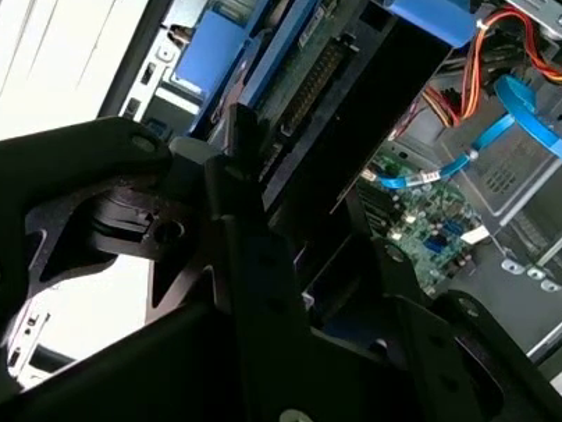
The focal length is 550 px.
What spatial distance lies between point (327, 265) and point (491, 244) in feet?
1.39

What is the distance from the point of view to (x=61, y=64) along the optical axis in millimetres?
439

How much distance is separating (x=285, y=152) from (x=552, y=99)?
1.017 ft

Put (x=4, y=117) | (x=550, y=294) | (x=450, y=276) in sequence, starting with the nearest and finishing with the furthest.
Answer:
(x=550, y=294) < (x=4, y=117) < (x=450, y=276)

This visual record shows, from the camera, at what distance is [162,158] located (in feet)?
0.36

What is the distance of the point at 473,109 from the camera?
0.41m

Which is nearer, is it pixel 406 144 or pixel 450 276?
pixel 406 144

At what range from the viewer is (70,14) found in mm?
420

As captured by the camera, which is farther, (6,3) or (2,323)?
(6,3)

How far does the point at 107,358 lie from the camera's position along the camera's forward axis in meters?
0.07

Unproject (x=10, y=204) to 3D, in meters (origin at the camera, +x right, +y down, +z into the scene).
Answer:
(-0.040, -0.001, 0.078)

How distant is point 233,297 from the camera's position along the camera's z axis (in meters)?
0.08

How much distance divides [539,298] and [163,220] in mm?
391

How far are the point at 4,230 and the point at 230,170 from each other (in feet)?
0.18

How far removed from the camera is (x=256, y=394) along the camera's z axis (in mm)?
69

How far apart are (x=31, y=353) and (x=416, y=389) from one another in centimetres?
36.2

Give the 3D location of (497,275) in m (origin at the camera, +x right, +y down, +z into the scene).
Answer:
(0.189, 0.056, 0.495)

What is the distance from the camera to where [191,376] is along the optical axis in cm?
7.4

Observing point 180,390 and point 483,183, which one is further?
point 483,183

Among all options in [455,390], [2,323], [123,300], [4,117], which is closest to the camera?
[2,323]

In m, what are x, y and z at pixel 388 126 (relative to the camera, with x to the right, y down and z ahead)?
(0.024, -0.019, 0.125)

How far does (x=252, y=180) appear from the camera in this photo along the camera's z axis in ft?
0.39
